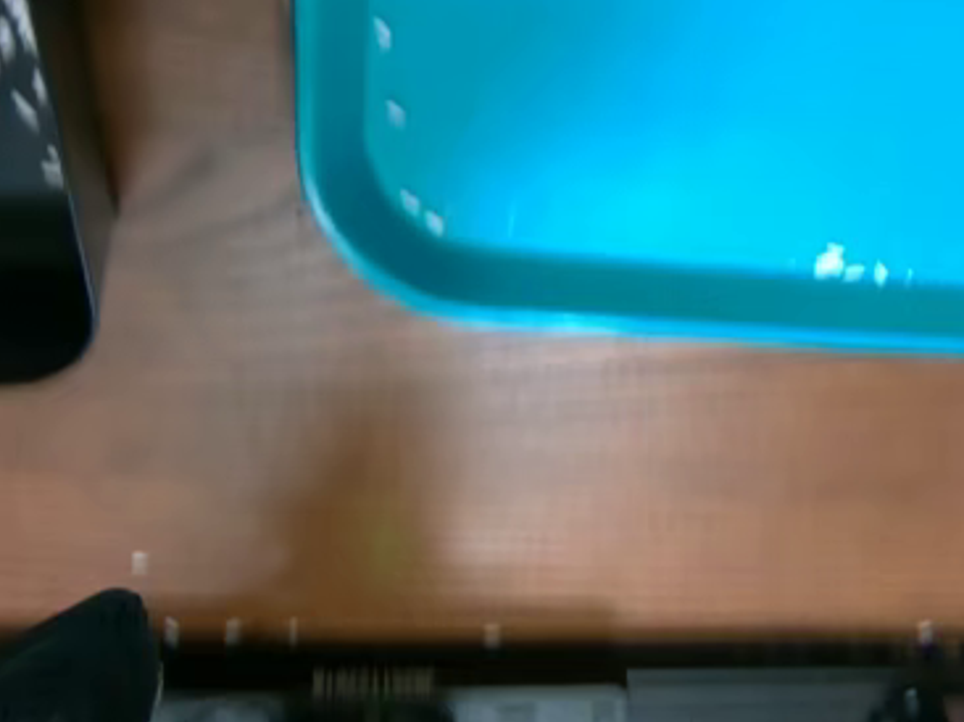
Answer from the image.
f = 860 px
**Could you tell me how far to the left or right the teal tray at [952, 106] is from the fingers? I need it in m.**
Right by 0.102 metres

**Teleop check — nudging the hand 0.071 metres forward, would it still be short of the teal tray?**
Yes

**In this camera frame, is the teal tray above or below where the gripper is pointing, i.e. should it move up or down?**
Up

